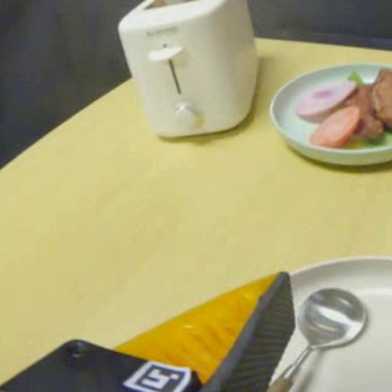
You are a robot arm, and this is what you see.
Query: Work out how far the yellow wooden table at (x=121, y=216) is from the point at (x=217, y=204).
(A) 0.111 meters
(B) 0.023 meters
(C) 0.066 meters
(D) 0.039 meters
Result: (A)
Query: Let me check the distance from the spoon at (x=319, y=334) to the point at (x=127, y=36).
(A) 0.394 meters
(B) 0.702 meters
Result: (A)
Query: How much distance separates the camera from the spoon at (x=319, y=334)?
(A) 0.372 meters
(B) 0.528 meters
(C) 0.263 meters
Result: (C)
